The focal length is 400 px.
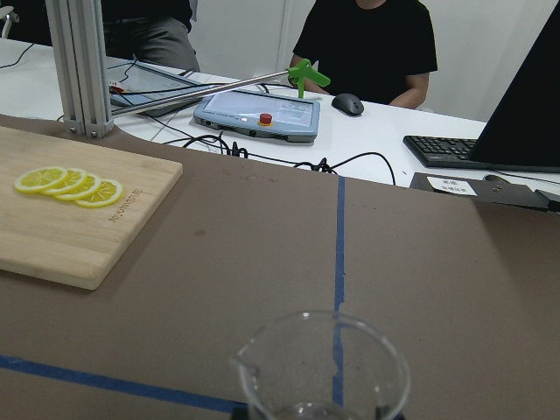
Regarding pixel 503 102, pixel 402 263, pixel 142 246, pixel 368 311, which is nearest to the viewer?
pixel 368 311

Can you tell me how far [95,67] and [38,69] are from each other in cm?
71.4

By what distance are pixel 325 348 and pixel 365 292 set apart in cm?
23.7

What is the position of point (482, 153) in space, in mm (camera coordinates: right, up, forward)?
(330, 90, 663)

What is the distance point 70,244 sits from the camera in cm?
41.2

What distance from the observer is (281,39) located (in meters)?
2.349

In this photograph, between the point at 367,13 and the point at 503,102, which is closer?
the point at 503,102

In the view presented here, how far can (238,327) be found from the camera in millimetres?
379

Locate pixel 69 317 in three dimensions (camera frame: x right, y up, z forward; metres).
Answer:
(-0.190, -0.097, 0.362)

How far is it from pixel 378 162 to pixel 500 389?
24.78 inches

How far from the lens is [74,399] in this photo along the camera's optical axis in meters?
0.305

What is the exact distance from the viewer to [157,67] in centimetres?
118.3

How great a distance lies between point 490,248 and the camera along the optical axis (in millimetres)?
539

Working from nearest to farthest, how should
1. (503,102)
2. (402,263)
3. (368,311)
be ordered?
(368,311), (402,263), (503,102)

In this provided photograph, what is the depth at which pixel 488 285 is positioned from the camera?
0.477 meters

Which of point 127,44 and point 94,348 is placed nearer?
point 94,348

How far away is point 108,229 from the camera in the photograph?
0.438m

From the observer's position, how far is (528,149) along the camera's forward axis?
26.30 inches

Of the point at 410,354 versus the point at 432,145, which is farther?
the point at 432,145

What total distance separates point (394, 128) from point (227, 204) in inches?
28.60

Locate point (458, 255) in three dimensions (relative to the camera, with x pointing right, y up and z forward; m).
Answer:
(0.225, -0.060, 0.515)

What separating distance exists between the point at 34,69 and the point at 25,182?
2.678ft

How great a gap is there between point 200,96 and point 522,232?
741 millimetres
